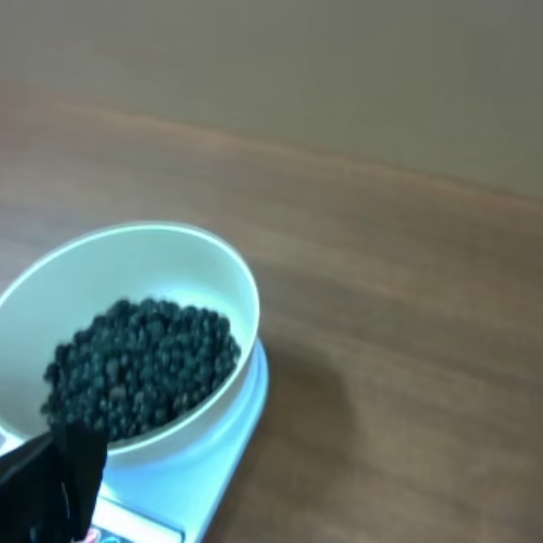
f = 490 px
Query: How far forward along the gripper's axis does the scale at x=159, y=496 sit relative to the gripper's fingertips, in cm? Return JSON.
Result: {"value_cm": 14.5}
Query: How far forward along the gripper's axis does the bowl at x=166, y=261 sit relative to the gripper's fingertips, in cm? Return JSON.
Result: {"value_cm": 25.7}
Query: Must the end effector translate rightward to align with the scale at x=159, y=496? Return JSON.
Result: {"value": false}
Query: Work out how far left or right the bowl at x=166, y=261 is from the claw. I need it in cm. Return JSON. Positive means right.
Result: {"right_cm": -12.0}
